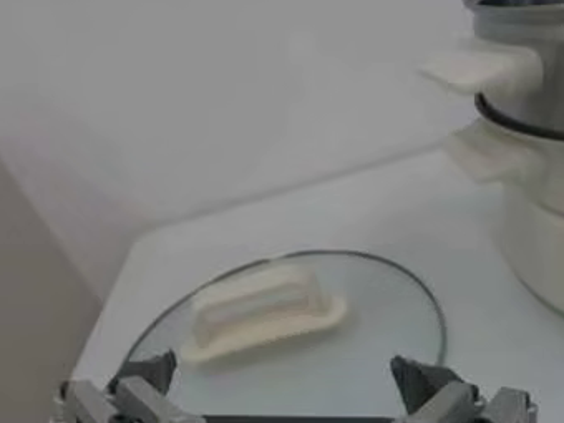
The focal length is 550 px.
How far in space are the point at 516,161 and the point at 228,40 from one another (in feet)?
1.403

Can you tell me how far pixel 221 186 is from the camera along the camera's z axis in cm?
74.2

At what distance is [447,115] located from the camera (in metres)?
0.699

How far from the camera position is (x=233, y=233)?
2.207ft

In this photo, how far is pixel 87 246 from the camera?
2.572ft

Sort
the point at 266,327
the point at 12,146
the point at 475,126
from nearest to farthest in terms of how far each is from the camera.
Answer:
1. the point at 475,126
2. the point at 266,327
3. the point at 12,146

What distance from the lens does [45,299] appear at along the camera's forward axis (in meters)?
0.823

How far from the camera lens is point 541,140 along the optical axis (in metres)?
0.319

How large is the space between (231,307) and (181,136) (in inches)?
13.79

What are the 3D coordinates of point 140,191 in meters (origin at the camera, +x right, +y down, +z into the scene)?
(-0.196, -0.027, 0.747)

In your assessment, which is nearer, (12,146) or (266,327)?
(266,327)

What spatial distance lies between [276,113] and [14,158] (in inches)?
14.23

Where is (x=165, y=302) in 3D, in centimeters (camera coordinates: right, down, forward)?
(-12.6, 9.8, 57.8)

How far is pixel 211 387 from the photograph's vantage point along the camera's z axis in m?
0.433

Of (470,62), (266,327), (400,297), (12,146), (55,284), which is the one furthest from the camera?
(55,284)

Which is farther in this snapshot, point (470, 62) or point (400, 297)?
point (400, 297)

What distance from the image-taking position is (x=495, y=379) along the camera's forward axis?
36.5 centimetres

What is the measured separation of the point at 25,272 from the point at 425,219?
59.0 centimetres

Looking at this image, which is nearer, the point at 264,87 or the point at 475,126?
the point at 475,126

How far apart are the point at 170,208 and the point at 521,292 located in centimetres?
47.9

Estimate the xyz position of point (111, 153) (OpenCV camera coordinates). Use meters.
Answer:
(-0.228, -0.077, 0.726)

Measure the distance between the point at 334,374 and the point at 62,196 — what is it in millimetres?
510

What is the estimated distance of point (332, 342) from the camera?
0.437 meters
